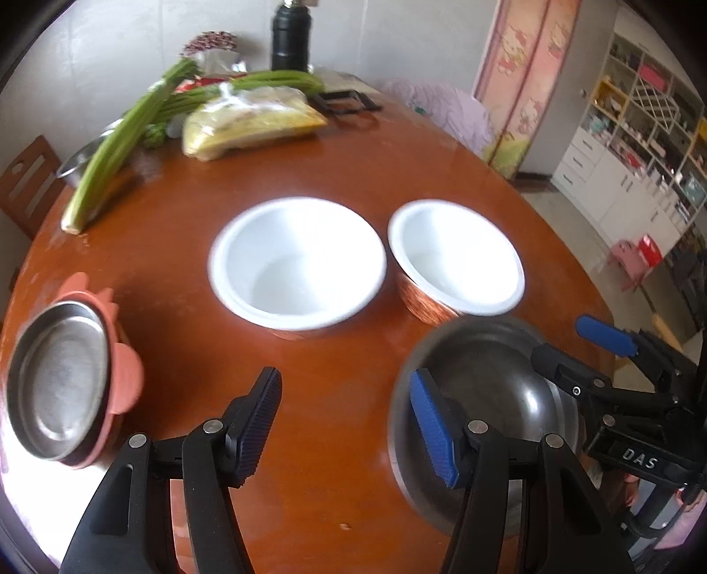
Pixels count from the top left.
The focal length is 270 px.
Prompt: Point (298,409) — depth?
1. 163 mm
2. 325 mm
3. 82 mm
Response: 1. 163 mm

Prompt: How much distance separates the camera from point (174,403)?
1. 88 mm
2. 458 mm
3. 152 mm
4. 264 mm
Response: 3. 152 mm

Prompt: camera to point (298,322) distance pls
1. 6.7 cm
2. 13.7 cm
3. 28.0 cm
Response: 2. 13.7 cm

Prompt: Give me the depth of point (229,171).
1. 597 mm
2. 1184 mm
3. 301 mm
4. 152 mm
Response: 3. 301 mm

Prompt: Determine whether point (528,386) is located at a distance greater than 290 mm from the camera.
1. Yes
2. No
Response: 2. No

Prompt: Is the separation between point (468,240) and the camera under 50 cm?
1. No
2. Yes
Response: 2. Yes

